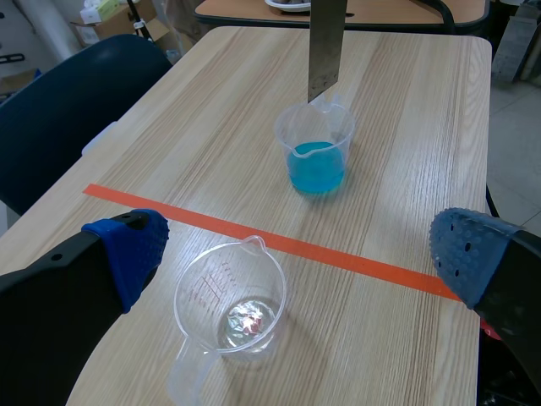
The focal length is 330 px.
### Am I right that the blue-liquid cup is wider than 10 centimetres? (yes/no)
No.

### Guess how far the grey blade is from the lens. Measure in cm. Roughly is fine.
That's 30 centimetres.

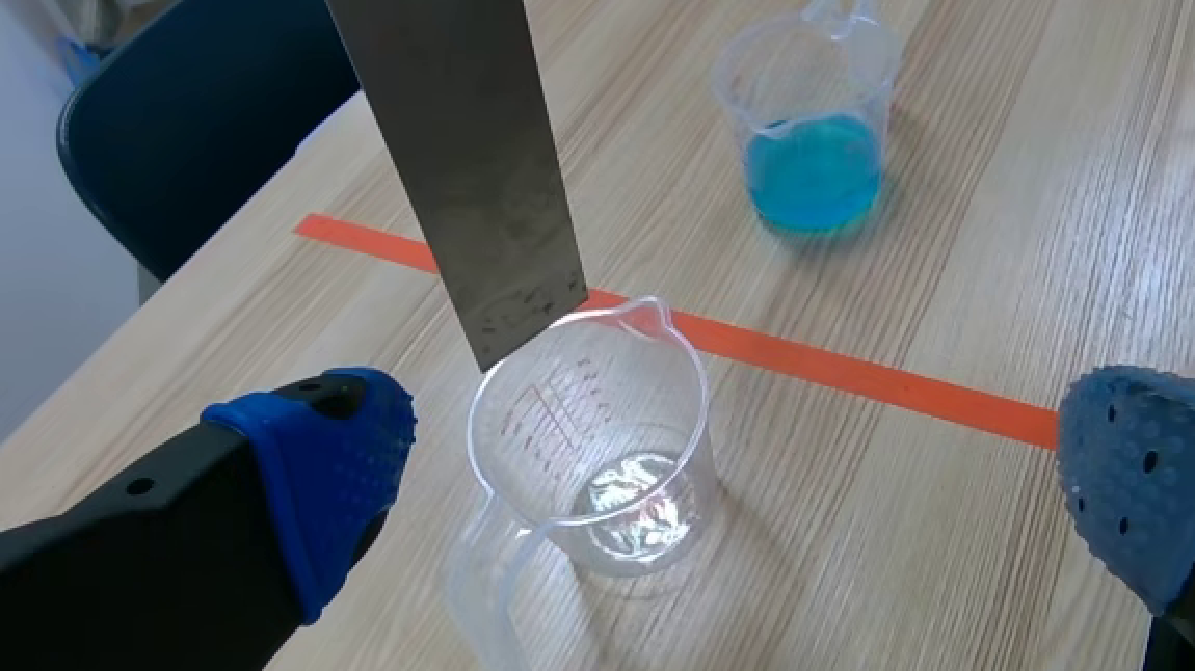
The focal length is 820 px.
### Guess how far the blue-liquid cup is from the lens. Measure in cm. Roughly is fine.
That's 46 centimetres.

